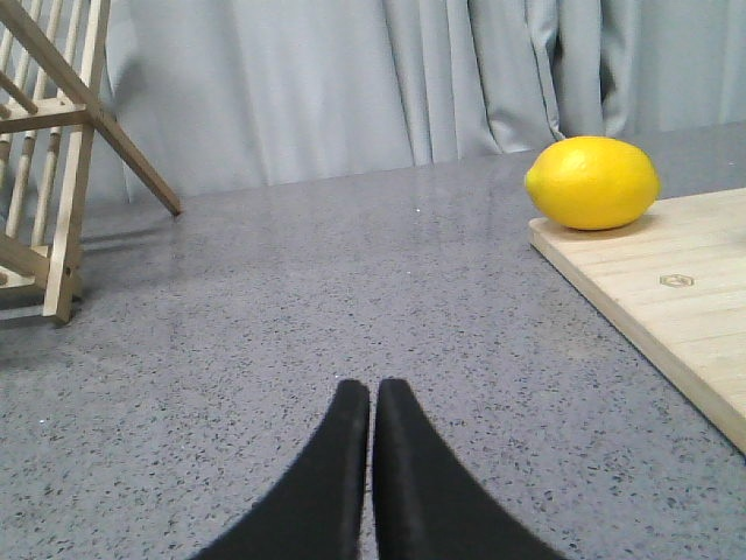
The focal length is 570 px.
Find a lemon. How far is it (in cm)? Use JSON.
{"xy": [589, 181], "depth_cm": 36.9}
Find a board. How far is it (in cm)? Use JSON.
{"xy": [664, 274], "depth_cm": 33.1}
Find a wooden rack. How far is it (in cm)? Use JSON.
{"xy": [61, 102], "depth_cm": 49.0}
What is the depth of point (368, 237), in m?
0.52
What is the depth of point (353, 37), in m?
0.69
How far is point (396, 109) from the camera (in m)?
0.74
